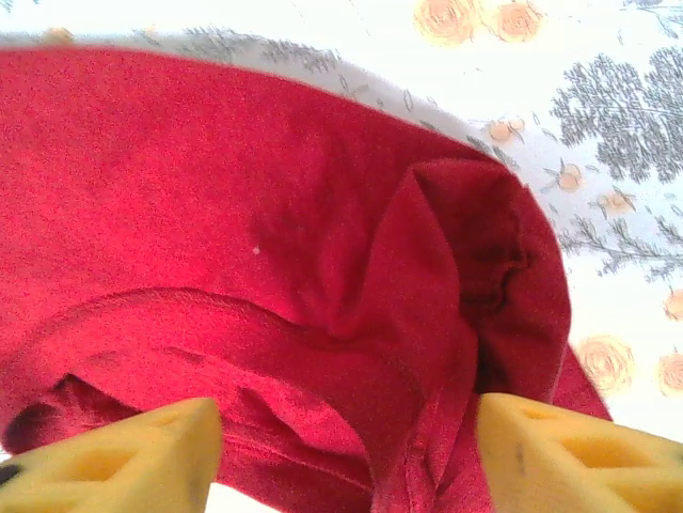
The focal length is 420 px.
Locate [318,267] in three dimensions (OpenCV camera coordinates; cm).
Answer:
(-1.2, 0.5, 19.7)

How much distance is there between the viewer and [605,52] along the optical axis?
9.48 inches

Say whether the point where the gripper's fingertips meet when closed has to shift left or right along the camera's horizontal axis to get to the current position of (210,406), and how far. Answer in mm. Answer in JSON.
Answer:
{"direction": "left", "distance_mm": 30}

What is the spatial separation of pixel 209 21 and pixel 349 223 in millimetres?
161

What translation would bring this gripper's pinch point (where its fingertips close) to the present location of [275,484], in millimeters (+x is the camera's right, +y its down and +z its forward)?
(-34, 72, 102)

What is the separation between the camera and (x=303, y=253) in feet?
0.648

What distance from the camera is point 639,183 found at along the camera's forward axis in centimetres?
23.5

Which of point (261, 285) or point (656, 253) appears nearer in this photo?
point (261, 285)

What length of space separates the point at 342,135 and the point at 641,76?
182 millimetres

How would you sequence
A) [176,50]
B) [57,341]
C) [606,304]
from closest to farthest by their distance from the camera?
[57,341] < [606,304] < [176,50]

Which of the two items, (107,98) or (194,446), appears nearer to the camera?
(194,446)

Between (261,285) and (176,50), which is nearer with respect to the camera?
(261,285)

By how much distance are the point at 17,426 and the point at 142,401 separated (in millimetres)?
63

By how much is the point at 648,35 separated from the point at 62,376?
36.6 centimetres

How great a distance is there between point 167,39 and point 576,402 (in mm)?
318

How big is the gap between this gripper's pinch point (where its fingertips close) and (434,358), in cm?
8.4

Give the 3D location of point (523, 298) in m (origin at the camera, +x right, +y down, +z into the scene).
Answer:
(0.083, 0.020, 0.192)

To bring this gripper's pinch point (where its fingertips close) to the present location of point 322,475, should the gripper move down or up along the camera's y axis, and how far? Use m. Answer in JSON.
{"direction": "down", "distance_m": 0.067}

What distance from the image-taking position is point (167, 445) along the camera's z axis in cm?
7.0

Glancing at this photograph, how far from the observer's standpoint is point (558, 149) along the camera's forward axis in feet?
0.780

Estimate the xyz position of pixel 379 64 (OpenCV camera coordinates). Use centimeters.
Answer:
(2.1, -11.3, 24.6)

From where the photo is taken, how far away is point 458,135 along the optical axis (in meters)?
0.241

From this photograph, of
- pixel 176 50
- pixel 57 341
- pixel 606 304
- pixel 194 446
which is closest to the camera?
pixel 194 446

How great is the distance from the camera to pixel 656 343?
0.748 ft

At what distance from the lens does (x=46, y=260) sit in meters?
0.196

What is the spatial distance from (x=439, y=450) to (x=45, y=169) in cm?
22.6

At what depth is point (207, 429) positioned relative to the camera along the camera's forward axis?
87mm
